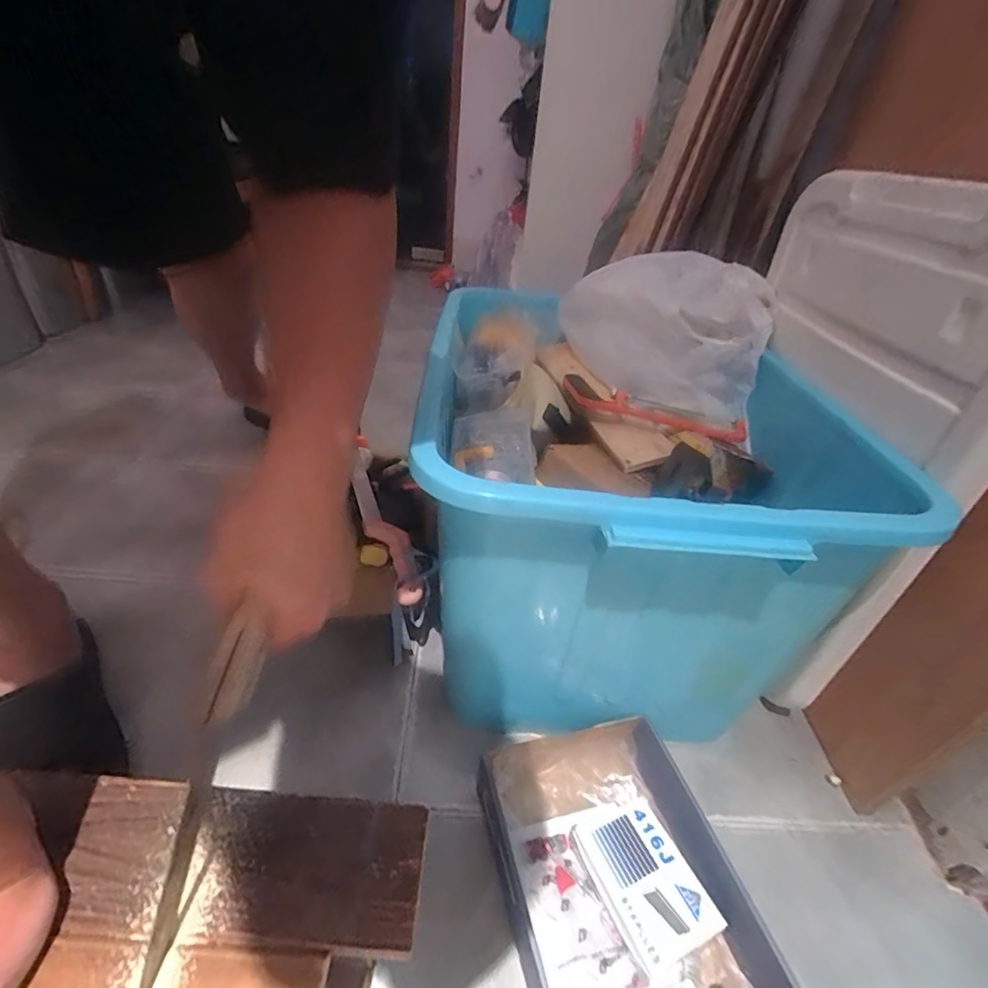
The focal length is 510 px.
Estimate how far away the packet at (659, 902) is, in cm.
47.2
